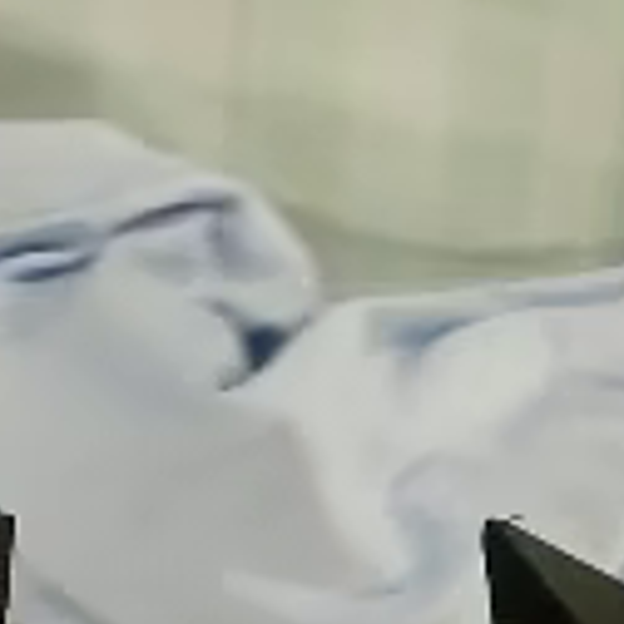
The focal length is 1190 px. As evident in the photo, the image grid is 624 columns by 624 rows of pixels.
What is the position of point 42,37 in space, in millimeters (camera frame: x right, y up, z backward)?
(-64, 65, -282)

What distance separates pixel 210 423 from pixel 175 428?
0.011 meters

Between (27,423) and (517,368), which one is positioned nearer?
(27,423)

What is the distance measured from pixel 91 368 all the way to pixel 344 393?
8.4 cm

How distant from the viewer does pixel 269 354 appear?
33.3cm

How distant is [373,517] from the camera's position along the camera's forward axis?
0.364 meters

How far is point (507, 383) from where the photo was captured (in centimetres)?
39.2

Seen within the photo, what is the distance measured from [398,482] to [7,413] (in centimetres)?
13.4

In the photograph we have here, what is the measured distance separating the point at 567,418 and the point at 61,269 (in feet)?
0.648

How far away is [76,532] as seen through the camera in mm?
302

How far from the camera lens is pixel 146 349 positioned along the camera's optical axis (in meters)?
0.308

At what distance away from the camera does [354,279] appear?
34.8 cm

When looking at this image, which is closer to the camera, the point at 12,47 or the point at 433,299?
the point at 12,47

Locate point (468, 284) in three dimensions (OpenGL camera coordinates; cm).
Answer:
(4.9, 0.8, -37.6)

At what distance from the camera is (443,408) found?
1.234 ft

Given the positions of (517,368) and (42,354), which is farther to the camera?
(517,368)

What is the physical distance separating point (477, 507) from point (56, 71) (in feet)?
0.654

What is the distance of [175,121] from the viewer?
30.6 centimetres

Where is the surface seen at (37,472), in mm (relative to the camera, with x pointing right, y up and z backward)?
(-69, -40, -293)

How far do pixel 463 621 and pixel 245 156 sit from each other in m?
0.176

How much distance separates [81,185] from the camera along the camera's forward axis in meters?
0.292
